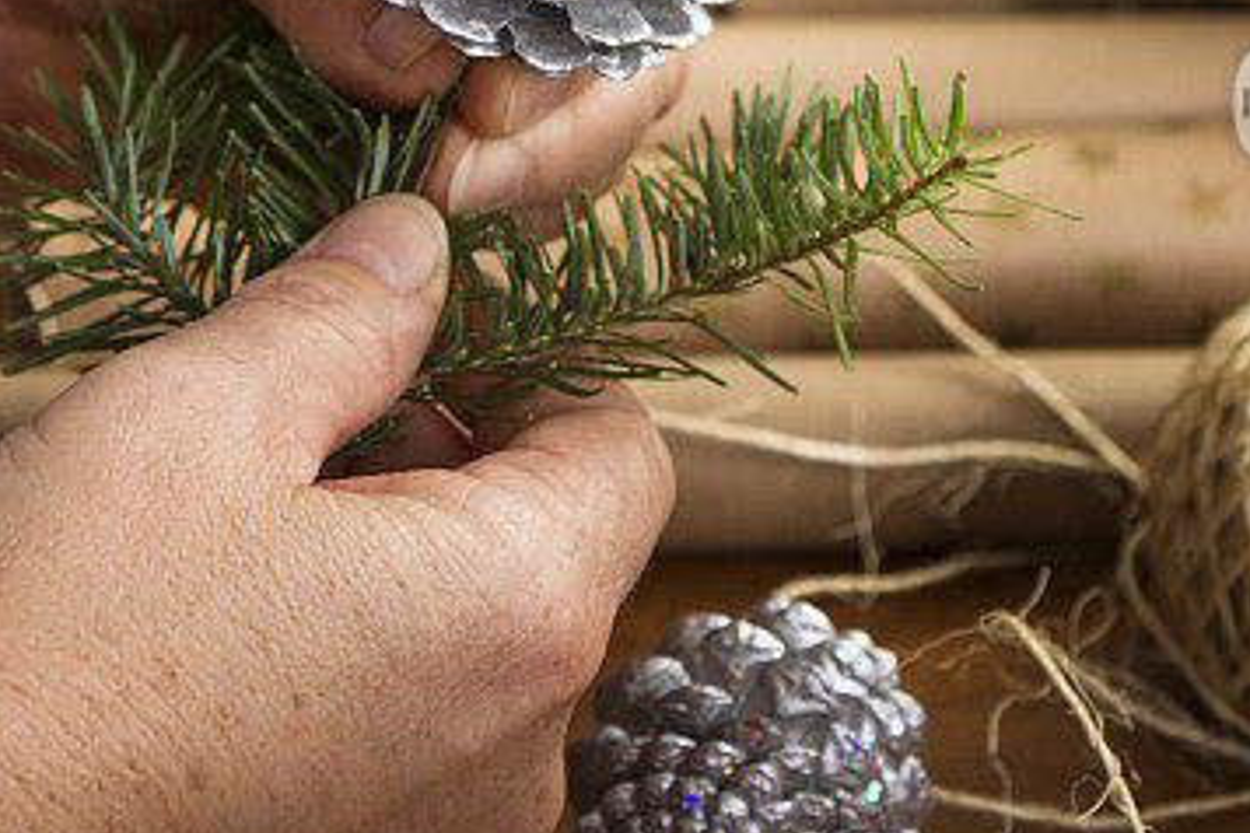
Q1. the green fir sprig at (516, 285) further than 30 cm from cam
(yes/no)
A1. Yes

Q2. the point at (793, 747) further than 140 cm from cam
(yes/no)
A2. No

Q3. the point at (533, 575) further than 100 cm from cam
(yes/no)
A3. No

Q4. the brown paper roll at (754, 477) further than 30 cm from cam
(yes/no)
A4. Yes

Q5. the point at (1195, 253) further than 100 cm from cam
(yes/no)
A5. No

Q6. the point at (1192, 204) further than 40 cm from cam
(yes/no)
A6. Yes

